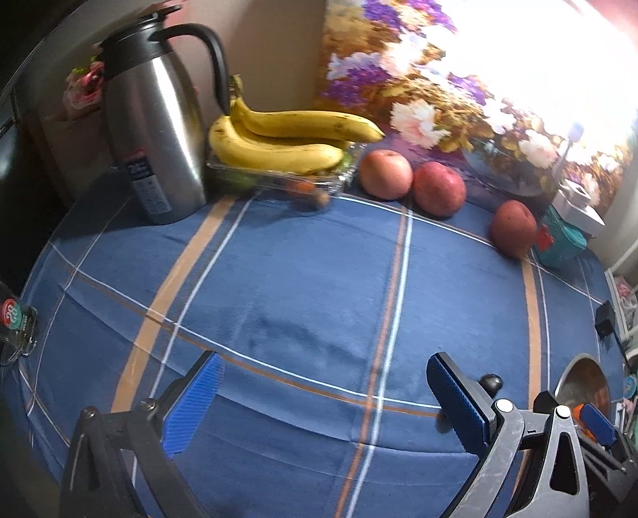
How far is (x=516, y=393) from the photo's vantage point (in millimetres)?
186

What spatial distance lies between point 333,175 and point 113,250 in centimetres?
30.9

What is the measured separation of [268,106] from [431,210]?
28.9 cm

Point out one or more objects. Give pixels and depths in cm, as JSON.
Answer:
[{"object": "steel thermos jug", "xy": [154, 132], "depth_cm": 17.5}]

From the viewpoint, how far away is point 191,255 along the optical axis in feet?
0.817

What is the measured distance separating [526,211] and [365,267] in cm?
25.5

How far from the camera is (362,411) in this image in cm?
18.3

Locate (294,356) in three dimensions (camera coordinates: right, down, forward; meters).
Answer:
(-0.025, 0.066, 0.204)

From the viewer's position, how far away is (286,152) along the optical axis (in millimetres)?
245

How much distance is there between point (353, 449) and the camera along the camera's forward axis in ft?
0.543

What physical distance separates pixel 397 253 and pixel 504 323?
159 millimetres

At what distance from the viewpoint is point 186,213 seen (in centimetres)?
27.4

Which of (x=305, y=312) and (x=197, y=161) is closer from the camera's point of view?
(x=305, y=312)

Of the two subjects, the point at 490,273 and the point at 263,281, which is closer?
the point at 263,281

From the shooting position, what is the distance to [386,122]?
0.285 m

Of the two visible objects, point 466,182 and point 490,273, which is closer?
point 490,273

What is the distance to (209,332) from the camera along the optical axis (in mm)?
208

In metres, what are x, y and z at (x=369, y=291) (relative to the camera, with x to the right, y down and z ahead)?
(0.046, 0.011, 0.241)
